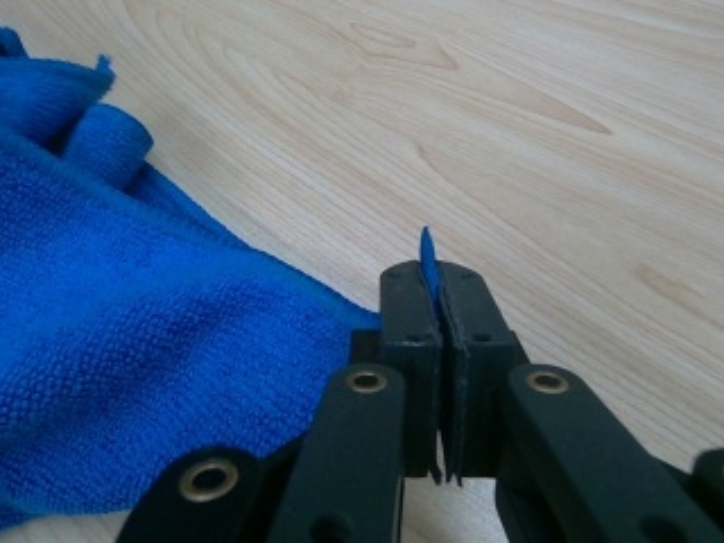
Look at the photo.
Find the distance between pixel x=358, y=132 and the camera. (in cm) That's 20.2 cm.
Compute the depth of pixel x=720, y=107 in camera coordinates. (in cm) 19.0 cm or so.
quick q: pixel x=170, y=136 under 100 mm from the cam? No.
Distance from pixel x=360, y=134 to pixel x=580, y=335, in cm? About 11.5 cm.
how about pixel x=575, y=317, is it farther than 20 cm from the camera No.
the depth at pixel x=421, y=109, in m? The camera is 0.205 m from pixel x=421, y=109.
